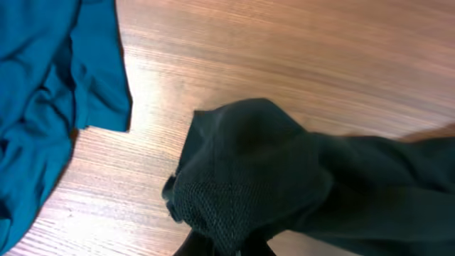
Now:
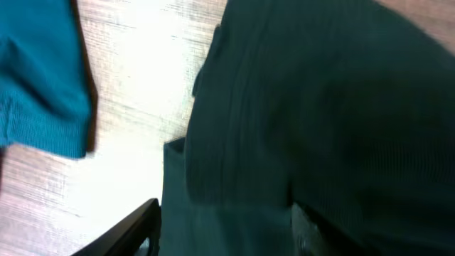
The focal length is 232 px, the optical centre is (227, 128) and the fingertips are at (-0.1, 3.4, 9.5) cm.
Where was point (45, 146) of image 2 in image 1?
[106, 126]
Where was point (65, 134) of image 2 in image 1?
[117, 119]
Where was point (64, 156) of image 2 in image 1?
[115, 131]
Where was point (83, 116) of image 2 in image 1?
[126, 110]
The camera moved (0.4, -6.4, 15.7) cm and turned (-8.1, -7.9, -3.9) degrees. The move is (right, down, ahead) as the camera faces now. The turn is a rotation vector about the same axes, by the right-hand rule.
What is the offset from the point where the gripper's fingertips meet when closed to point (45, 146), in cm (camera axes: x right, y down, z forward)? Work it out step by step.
Match in image 1: (106, 126)
Lens distortion: small
Corrected for the turn = (106, 126) rotated by (8.1, 7.9, 3.9) degrees = (144, 87)
Parallax in x = 144 - 45 = 99 px
Pixels from centre = 144 - 227 = -83 px
Depth = (focal length * move right - pixels from centre * move ahead) / parallax = (232 * 0.4 - (-83) * 15.7) / 99 = (92.8 - (-1303.1)) / 99 = 1395.9 / 99 = 14.1 cm
Right of the camera ≈ -11.3 cm
Down from the camera ≈ 1.1 cm
Offset = (right, down, depth) - fingertips = (-11.3, 1.1, 14.1) - (-0.1, 3.4, 9.5) = (-11.2, -2.3, 4.6) cm
Between the fingers? no
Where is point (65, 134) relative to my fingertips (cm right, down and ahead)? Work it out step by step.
Match in image 1: (117, 119)
Lens distortion: small
Corrected for the turn = (117, 119) rotated by (8.1, 7.9, 3.9) degrees = (154, 81)
Parallax in x = 154 - 65 = 89 px
Pixels from centre = 154 - 227 = -73 px
Depth = (focal length * move right - pixels from centre * move ahead) / parallax = (232 * 0.4 - (-73) * 15.7) / 89 = (92.8 - (-1146.1)) / 89 = 1238.9 / 89 = 13.9 cm
Right of the camera ≈ -9.9 cm
Down from the camera ≈ 0.3 cm
Offset = (right, down, depth) - fingertips = (-9.9, 0.3, 13.9) - (-0.1, 3.4, 9.5) = (-9.8, -3.1, 4.4) cm
Between the fingers? no
